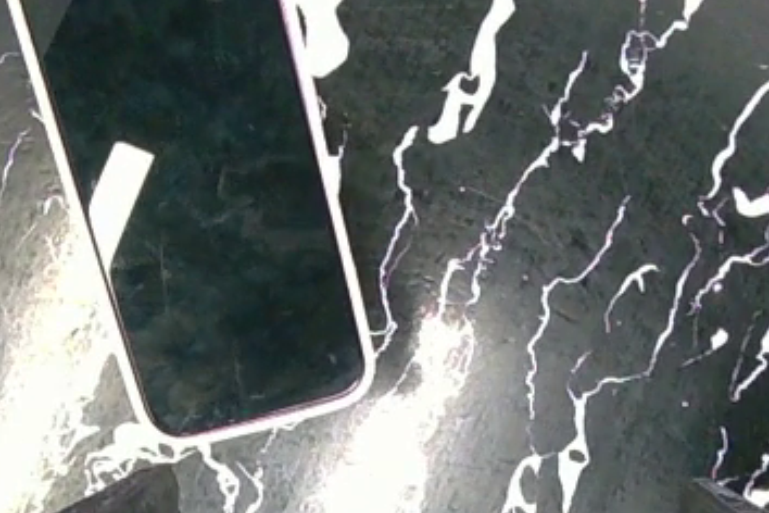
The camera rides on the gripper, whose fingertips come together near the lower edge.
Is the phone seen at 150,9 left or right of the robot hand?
Relative to my fingers, the phone seen at 150,9 is on my left.
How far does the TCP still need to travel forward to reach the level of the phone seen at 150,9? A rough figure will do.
Counting only the direction the gripper points, the phone seen at 150,9 is ahead of the jaw tips by 15 centimeters.
